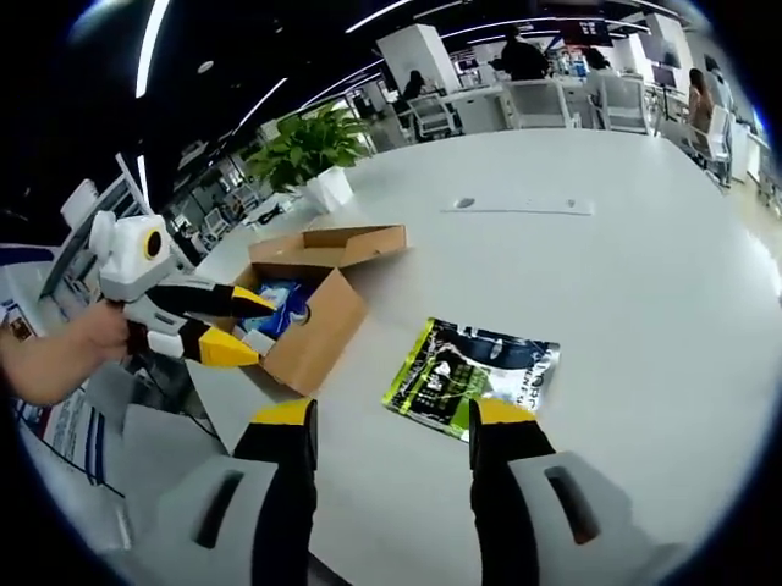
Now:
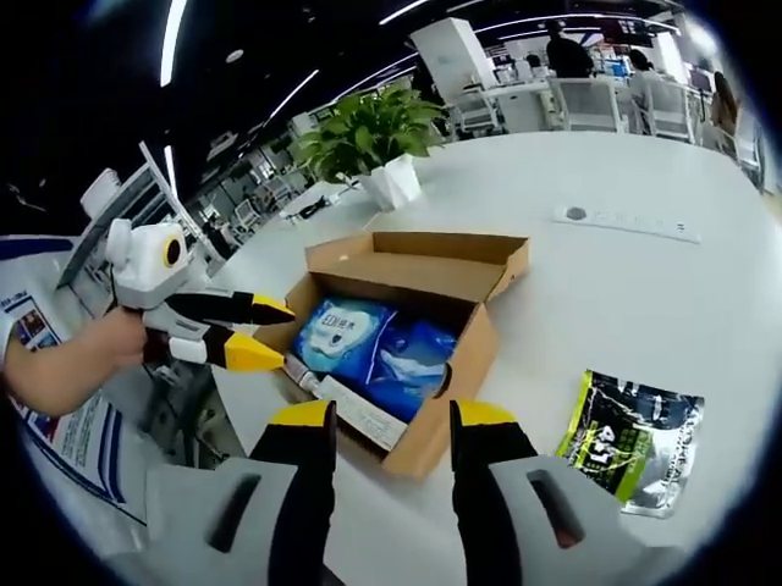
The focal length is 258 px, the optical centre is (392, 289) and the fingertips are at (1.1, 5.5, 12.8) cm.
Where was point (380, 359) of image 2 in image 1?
[287, 317]
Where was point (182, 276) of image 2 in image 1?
[163, 269]
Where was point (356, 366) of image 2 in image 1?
[272, 322]
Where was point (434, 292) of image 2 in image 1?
[316, 266]
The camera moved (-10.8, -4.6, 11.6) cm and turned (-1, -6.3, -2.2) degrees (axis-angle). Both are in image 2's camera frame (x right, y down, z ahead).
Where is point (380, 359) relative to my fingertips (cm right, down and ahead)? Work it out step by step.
Match in image 1: (287, 317)
Lens distortion: too large to triangulate
Depth by eye ≈ 27.1 cm
Right of the camera ≈ -1.4 cm
Down from the camera ≈ 7.6 cm
Offset = (right, down, depth) - fingertips = (-1.4, 7.6, 27.1) - (1.1, 5.5, 12.8) = (-2.5, 2.1, 14.3) cm
Between the fingers? no
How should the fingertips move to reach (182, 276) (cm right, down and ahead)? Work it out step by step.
Match in image 1: (163, 269)
Lens distortion: too large to triangulate
Depth by eye ≈ 19.1 cm
Right of the camera ≈ -20.7 cm
Down from the camera ≈ -1.3 cm
Offset = (right, down, depth) - fingertips = (-20.7, -1.3, 19.1) - (1.1, 5.5, 12.8) = (-21.8, -6.8, 6.3) cm
Between the fingers? no
